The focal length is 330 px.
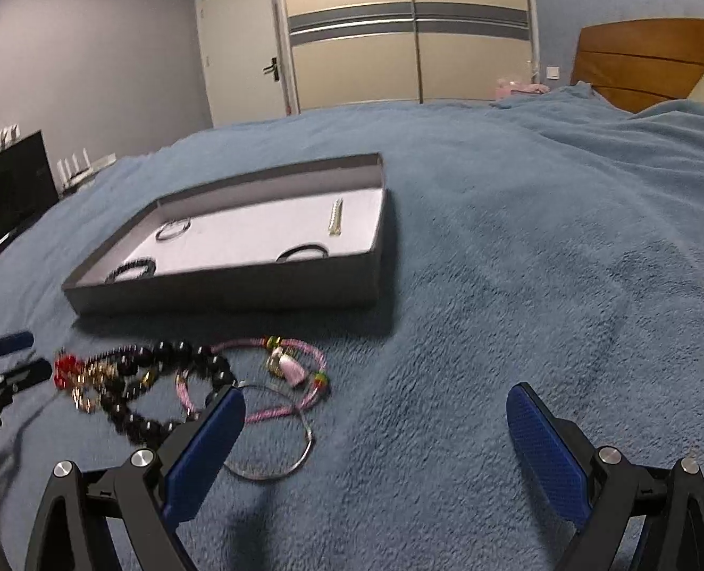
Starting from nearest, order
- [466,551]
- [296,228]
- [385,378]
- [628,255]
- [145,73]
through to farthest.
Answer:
[466,551] < [385,378] < [628,255] < [296,228] < [145,73]

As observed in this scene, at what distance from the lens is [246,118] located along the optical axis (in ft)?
9.286

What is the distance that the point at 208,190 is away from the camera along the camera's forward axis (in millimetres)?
359

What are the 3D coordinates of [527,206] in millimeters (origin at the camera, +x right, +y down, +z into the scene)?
(154, -72, 255)

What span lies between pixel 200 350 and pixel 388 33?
2448mm

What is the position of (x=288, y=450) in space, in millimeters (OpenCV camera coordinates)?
(-28, 71, 127)

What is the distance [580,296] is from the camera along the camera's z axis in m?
0.168

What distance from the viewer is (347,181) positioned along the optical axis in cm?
33.6

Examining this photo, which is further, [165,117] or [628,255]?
[165,117]

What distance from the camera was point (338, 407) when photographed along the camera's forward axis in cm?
14.3

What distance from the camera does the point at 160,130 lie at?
2.163m

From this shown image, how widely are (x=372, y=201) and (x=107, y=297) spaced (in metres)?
0.253

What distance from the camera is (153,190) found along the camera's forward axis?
553 mm

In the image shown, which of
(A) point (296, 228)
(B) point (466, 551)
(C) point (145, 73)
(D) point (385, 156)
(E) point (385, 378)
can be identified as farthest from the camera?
(C) point (145, 73)

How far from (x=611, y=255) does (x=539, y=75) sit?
2409 millimetres

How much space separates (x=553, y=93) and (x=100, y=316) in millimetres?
1571

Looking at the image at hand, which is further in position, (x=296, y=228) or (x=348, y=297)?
(x=296, y=228)

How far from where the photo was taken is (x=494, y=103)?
1.133 metres

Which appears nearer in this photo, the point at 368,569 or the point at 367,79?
the point at 368,569

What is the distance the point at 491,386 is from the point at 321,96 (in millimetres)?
2484

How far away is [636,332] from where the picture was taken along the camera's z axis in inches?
5.42

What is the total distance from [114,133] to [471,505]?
2604 mm

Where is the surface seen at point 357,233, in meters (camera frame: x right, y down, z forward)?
(0.004, -0.042, 0.260)
